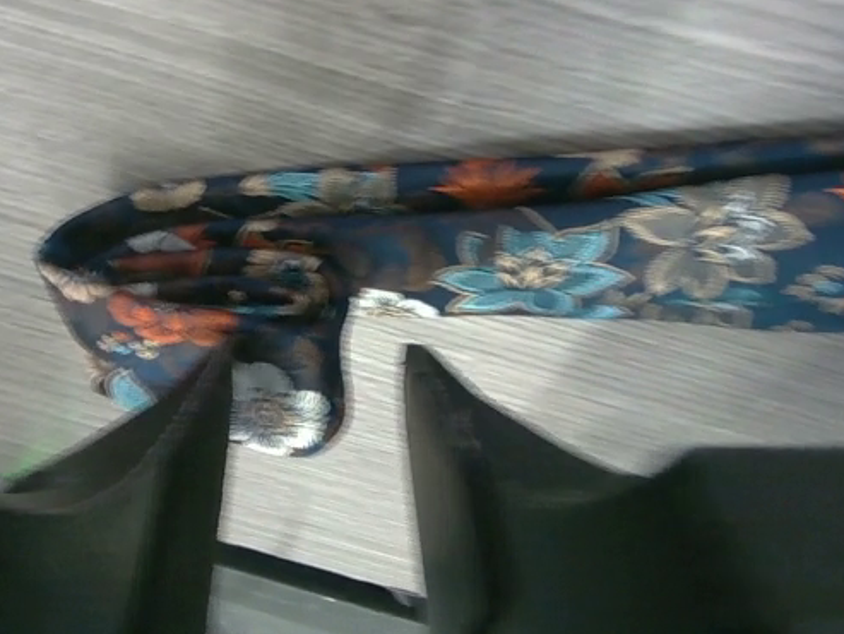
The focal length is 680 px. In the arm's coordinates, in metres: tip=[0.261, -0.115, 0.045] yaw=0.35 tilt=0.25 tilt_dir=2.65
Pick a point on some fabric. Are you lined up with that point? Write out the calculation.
Fabric: pixel (740, 233)
Where the gripper would land: (325, 353)
Offset right in the picture ~ 0.082 m
Offset up in the picture ~ 0.031 m
Picture right, in the arm's axes = (cos(yaw), sin(yaw)) = (cos(0.35), sin(0.35)) = (0.939, 0.343)
Picture up, in the arm's axes = (-sin(yaw), cos(yaw)) = (-0.343, 0.939)
Move = offset right * picture right + offset up * picture up = 0.082 * (0.939, 0.343) + 0.031 * (-0.343, 0.939) = (0.066, 0.057) m
New position = tip + move = (0.261, -0.115) + (0.066, 0.057) = (0.327, -0.058) m
Distance to move = sqrt(0.066**2 + 0.057**2) = 0.087 m
Lined up (within 0.02 m)? 0.087 >= 0.02, so no
